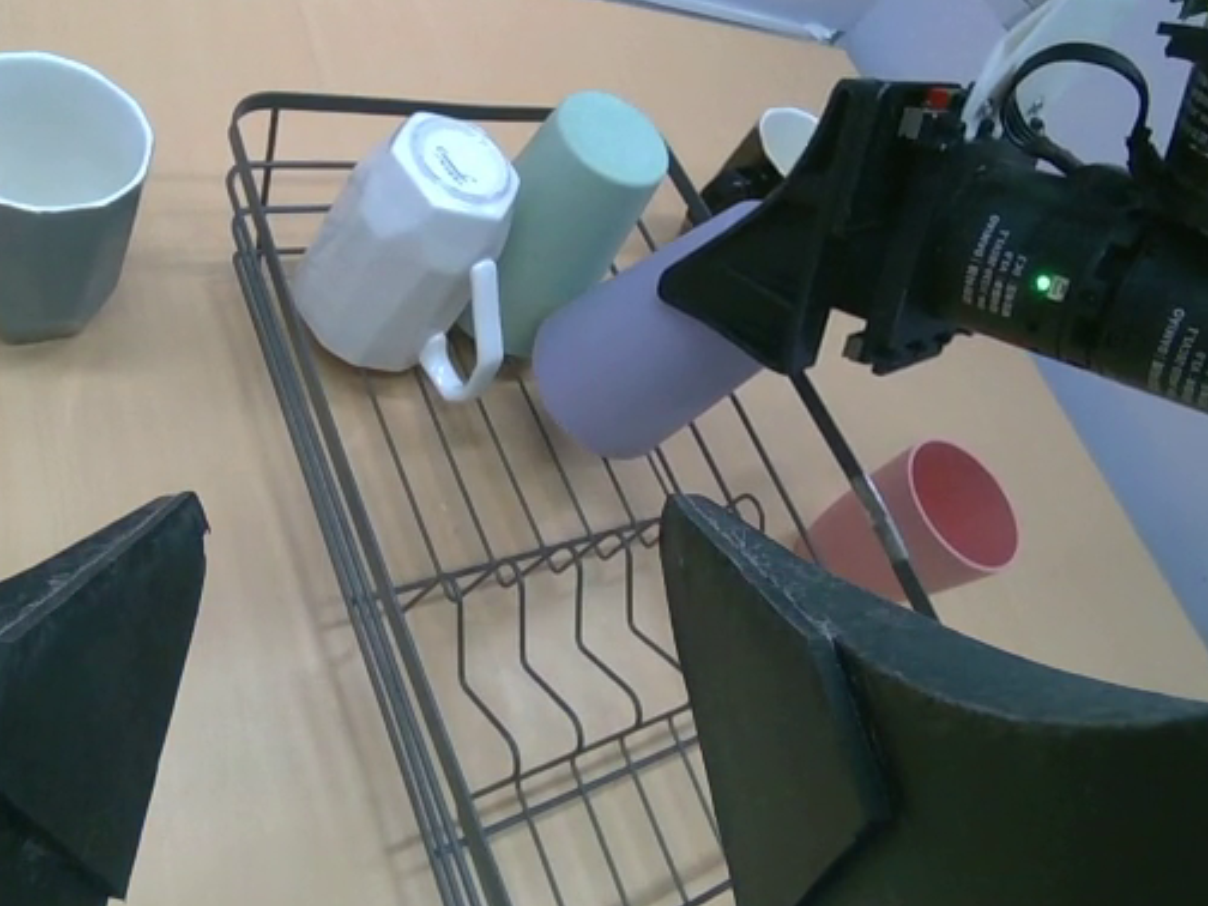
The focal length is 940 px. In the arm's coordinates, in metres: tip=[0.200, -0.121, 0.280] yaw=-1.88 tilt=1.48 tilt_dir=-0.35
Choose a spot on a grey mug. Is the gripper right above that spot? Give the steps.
Grey mug: at (27, 166)
Going straight down, the gripper lands at: (176, 809)
Gap right in the image ≈ -0.109 m
Gap up in the image ≈ 0.227 m
Image right, in the arm's axes = (cos(yaw), sin(yaw)) = (cos(-1.88), sin(-1.88)) = (-0.304, -0.953)
Image up, in the arm's axes = (-sin(yaw), cos(yaw)) = (0.953, -0.304)
Move = gap right * image right + gap up * image up = -0.109 * (-0.304, -0.953) + 0.227 * (0.953, -0.304) = (0.249, 0.035) m
New position = tip + move = (0.200, -0.121) + (0.249, 0.035) = (0.449, -0.086) m
Distance to move = sqrt(0.249^2 + 0.035^2) = 0.251 m
Lined up (within 0.02 m)? 0.251 >= 0.02, so no
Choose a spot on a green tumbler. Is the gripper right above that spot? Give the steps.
Green tumbler: at (593, 166)
Going straight down, the gripper lands at: (176, 809)
Gap right in the image ≈ 0.119 m
Gap up in the image ≈ 0.251 m
Image right, in the arm's axes = (cos(yaw), sin(yaw)) = (cos(-1.88), sin(-1.88)) = (-0.304, -0.953)
Image up, in the arm's axes = (-sin(yaw), cos(yaw)) = (0.953, -0.304)
Move = gap right * image right + gap up * image up = 0.119 * (-0.304, -0.953) + 0.251 * (0.953, -0.304) = (0.203, -0.190) m
New position = tip + move = (0.200, -0.121) + (0.203, -0.190) = (0.403, -0.311) m
Distance to move = sqrt(0.203^2 + (-0.190)^2) = 0.278 m
Lined up (within 0.02 m)? 0.278 >= 0.02, so no
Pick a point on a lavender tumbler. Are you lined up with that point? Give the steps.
Lavender tumbler: at (631, 370)
Going straight down, the gripper lands at: (176, 809)
Gap right in the image ≈ 0.149 m
Gap up in the image ≈ 0.168 m
Image right, in the arm's axes = (cos(yaw), sin(yaw)) = (cos(-1.88), sin(-1.88)) = (-0.304, -0.953)
Image up, in the arm's axes = (-sin(yaw), cos(yaw)) = (0.953, -0.304)
Move = gap right * image right + gap up * image up = 0.149 * (-0.304, -0.953) + 0.168 * (0.953, -0.304) = (0.115, -0.193) m
New position = tip + move = (0.200, -0.121) + (0.115, -0.193) = (0.315, -0.314) m
Distance to move = sqrt(0.115^2 + (-0.193)^2) = 0.225 m
Lined up (within 0.02 m)? 0.225 >= 0.02, so no
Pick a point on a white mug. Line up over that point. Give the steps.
White mug: at (418, 226)
Going straight down, the gripper lands at: (176, 809)
Gap right in the image ≈ 0.048 m
Gap up in the image ≈ 0.213 m
Image right, in the arm's axes = (cos(yaw), sin(yaw)) = (cos(-1.88), sin(-1.88)) = (-0.304, -0.953)
Image up, in the arm's axes = (-sin(yaw), cos(yaw)) = (0.953, -0.304)
Move = gap right * image right + gap up * image up = 0.048 * (-0.304, -0.953) + 0.213 * (0.953, -0.304) = (0.188, -0.110) m
New position = tip + move = (0.200, -0.121) + (0.188, -0.110) = (0.388, -0.231) m
Distance to move = sqrt(0.188^2 + (-0.110)^2) = 0.218 m
Lined up before moving (within 0.02 m)? 0.218 >= 0.02, so no
